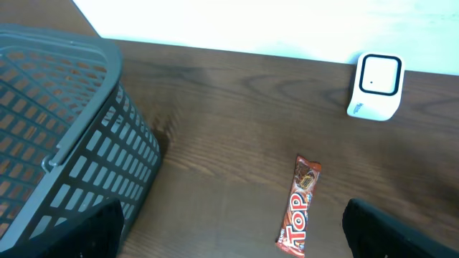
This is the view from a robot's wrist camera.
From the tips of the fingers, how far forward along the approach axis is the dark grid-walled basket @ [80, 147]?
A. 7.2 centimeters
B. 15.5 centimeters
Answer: B
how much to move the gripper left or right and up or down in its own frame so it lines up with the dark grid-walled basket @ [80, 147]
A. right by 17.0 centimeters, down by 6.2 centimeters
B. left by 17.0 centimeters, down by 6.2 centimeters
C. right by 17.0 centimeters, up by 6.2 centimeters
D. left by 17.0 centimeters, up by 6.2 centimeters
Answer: B
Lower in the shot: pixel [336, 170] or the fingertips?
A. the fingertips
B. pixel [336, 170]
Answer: A
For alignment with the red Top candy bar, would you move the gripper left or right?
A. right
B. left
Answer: A
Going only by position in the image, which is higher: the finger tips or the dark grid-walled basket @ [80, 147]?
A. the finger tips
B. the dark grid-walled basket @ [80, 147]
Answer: B
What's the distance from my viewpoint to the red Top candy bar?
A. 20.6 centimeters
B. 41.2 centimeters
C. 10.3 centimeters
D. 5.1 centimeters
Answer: B
